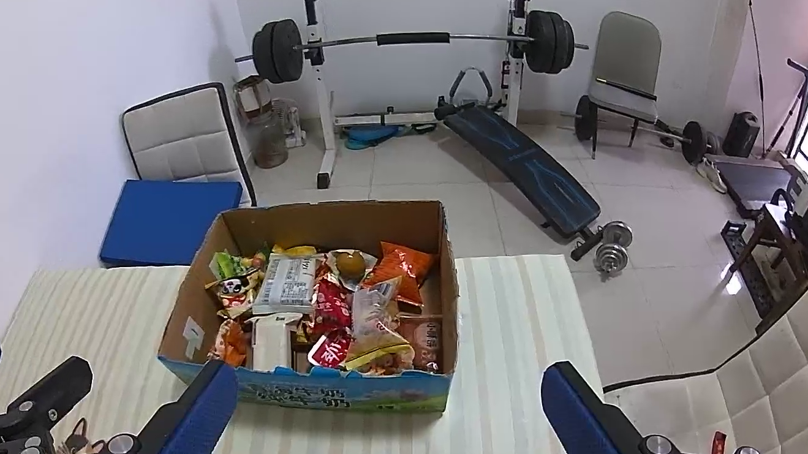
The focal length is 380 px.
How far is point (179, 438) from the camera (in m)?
0.075
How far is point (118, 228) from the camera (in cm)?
95.1
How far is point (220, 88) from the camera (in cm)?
96.3
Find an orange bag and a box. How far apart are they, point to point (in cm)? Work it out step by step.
Orange bag: at (409, 264), depth ≈ 51.5 cm
Box: at (328, 225), depth ≈ 53.8 cm
Gap across the image ≈ 12.8 cm
Depth gap = 53.8 − 51.5 = 2.3 cm
Total distance = √(gap across the image² + depth gap²) = √(12.8² + 2.3²) = 13.0 cm
